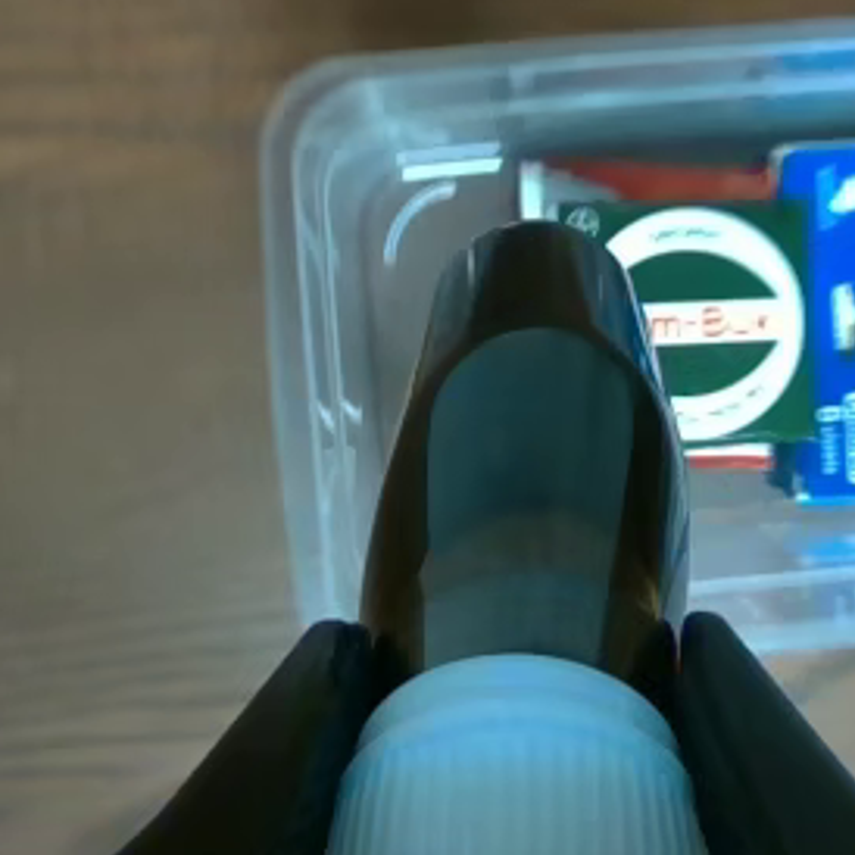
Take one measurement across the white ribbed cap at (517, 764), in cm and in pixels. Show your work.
Physical size ≈ 2.4 cm
Edges: (354, 764), (678, 764)
Apparent size = 678 - 354 = 324 px
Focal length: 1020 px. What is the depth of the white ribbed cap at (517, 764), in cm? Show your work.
Distance = focal length · physical size / apparent size = 1020 · 2.4 / 324 = 7.6 cm
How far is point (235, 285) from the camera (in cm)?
30.7
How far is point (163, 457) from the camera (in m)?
0.307
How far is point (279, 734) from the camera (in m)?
0.070
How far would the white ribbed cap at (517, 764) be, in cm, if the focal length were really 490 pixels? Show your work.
Distance = focal length · physical size / apparent size = 490 · 2.4 / 324 = 3.6 cm
